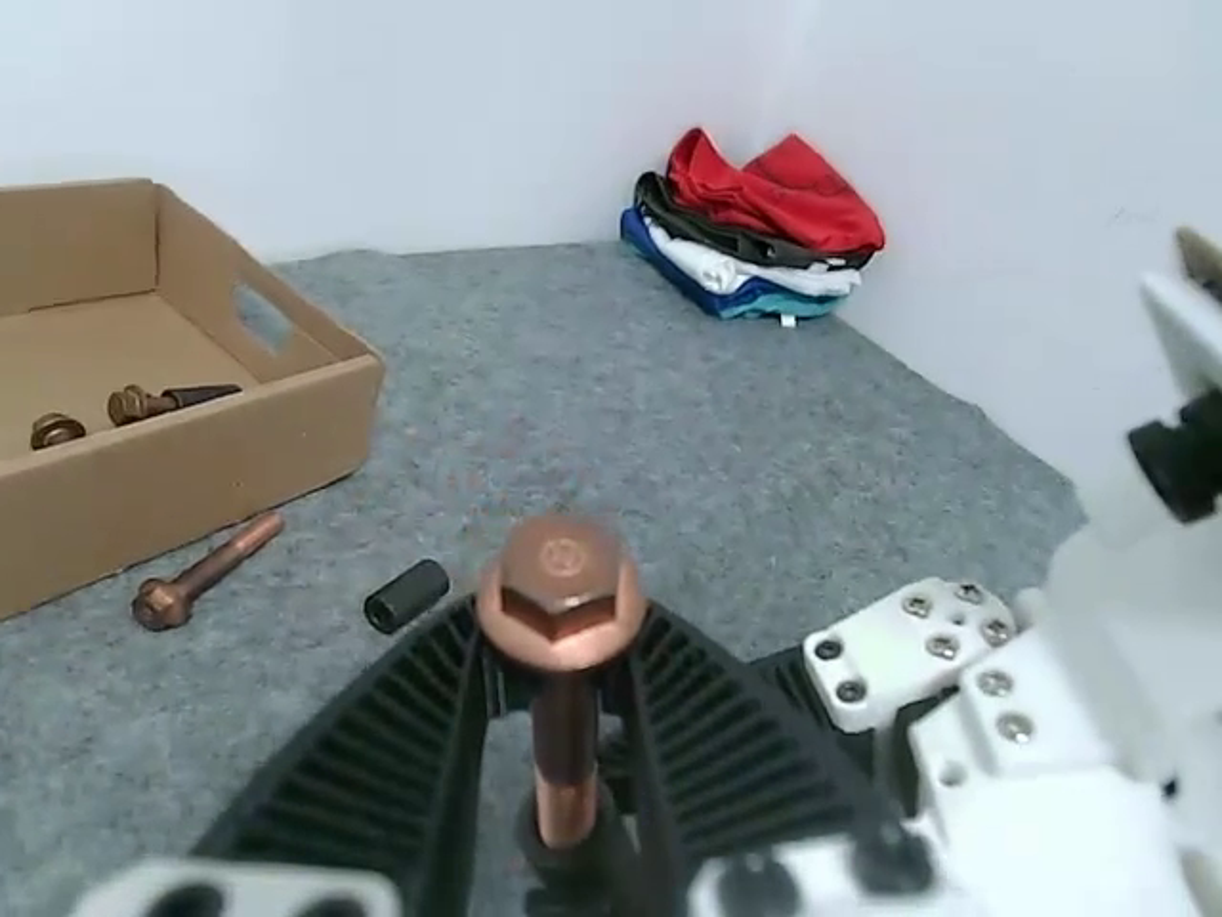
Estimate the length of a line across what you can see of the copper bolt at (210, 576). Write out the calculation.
True size: about 5.6 cm
Opposite edges: (136, 619), (258, 549)
Apparent size = sqrt((258 - 136)^2 + (619 - 549)^2) = 141 px
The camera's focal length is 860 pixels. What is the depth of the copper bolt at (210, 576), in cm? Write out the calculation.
Depth = focal length * true size / apparent size = 860 * 5.6 / 141 = 34.2 cm
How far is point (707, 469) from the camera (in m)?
0.526
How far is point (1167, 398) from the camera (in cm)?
61.3
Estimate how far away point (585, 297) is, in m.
0.658
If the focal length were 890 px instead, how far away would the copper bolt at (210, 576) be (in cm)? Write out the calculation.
Depth = focal length * true size / apparent size = 890 * 5.6 / 141 = 35.3 cm
